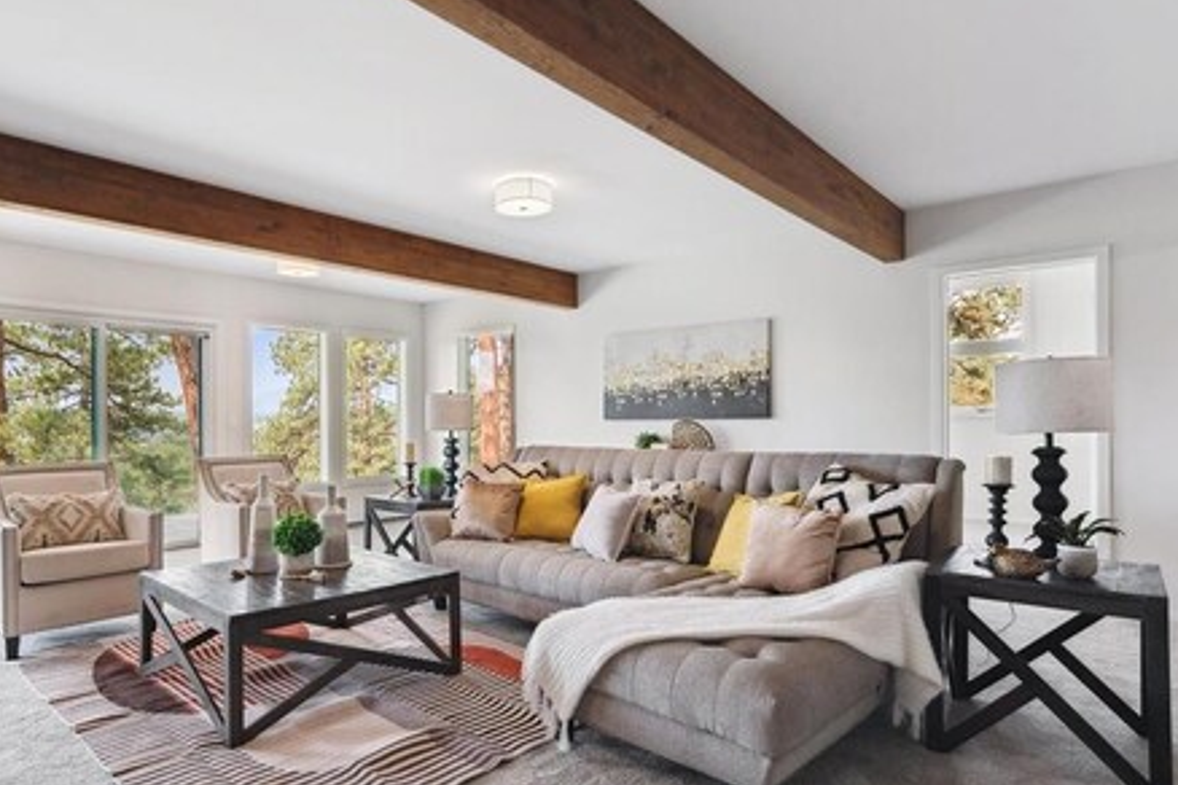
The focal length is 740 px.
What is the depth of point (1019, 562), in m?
2.327
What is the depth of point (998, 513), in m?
2.586
